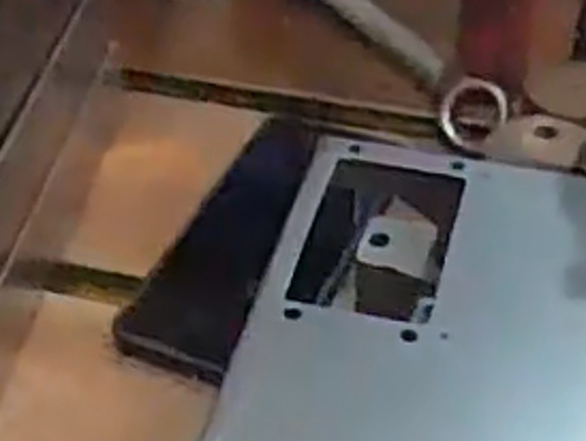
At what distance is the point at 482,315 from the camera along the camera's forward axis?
364mm

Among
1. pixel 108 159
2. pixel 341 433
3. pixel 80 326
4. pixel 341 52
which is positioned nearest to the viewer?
pixel 341 433

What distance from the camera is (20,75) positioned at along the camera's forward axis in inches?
19.25

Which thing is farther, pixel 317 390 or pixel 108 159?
pixel 108 159

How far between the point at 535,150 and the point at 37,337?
23.0cm

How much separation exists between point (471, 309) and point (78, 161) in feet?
0.91

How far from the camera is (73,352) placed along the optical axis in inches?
20.62

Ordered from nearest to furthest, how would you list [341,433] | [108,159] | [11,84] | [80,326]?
1. [341,433]
2. [11,84]
3. [80,326]
4. [108,159]

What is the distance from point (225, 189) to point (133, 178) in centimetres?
5.6

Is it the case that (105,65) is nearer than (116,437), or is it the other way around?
(116,437)

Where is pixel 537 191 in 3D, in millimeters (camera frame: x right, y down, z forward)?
(81, -10, 398)

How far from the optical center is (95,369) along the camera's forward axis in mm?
519

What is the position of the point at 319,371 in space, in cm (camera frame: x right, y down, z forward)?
(0.8, 4.3, 34.4)

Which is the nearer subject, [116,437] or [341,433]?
[341,433]

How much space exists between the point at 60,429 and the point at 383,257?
15.1 cm

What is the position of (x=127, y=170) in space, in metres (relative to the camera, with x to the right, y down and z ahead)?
(-0.084, -0.025, 0.609)

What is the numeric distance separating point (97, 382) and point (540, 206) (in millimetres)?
219

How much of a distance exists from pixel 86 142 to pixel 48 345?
11.9 cm

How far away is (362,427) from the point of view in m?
0.34

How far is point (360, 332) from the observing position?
1.164 ft

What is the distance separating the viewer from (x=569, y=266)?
1.238 feet

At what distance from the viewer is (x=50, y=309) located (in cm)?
53.7

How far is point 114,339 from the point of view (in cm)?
52.3
